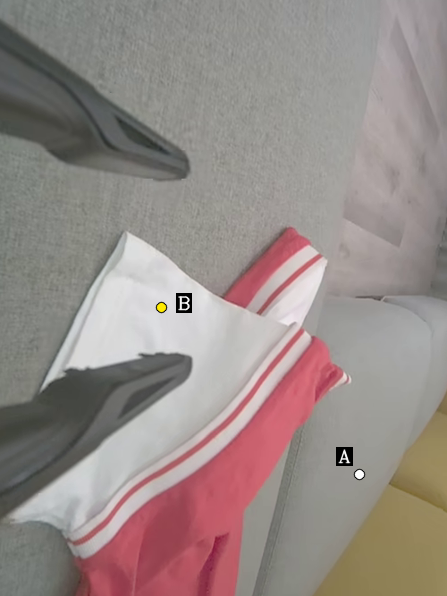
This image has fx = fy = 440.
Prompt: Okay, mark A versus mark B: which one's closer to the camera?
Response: mark B

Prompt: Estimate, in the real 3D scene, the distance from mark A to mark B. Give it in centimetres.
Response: 80.8 centimetres

